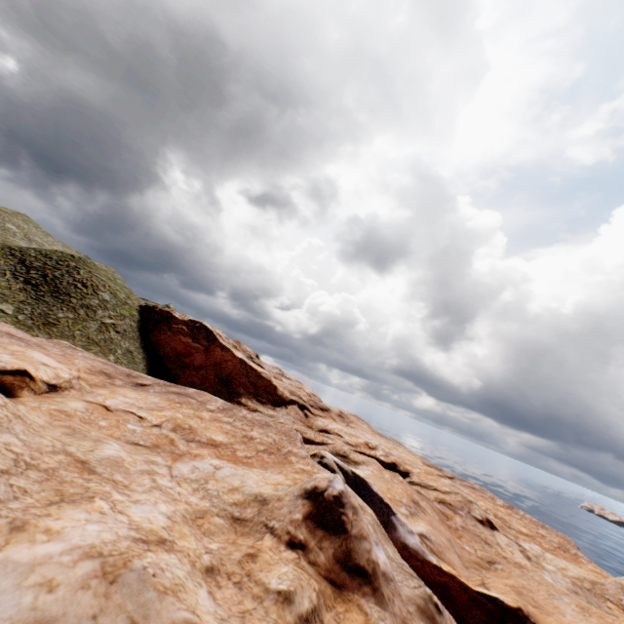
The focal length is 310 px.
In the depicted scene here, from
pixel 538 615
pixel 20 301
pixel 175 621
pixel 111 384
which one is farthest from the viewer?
pixel 20 301

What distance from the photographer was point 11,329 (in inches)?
971

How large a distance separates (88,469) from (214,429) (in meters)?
10.9

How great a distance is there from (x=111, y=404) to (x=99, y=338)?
16087mm

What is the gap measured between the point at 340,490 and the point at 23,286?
3787 centimetres

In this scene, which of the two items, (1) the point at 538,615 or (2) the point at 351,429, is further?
(2) the point at 351,429

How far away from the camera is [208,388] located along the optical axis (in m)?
39.0

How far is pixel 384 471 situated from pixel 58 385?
81.6 feet

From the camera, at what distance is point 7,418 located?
11.5 metres

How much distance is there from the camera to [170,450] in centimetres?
1817

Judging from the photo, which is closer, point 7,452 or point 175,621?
point 175,621

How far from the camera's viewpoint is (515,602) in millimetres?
16969

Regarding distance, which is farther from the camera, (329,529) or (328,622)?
(329,529)

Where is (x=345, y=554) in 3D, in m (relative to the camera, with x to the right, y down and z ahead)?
(1.42, 10.25, 13.20)

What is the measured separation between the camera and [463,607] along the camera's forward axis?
703 inches

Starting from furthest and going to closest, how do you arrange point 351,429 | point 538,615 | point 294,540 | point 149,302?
point 149,302 → point 351,429 → point 538,615 → point 294,540

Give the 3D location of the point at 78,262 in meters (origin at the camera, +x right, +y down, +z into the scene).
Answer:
(-31.55, -6.65, 42.16)

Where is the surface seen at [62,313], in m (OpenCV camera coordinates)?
(-26.10, 0.15, 32.69)

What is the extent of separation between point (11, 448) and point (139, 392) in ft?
49.0

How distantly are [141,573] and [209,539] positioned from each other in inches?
183

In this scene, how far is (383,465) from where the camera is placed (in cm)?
3503

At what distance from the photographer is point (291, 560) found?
12141 millimetres

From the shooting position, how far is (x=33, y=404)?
16500mm
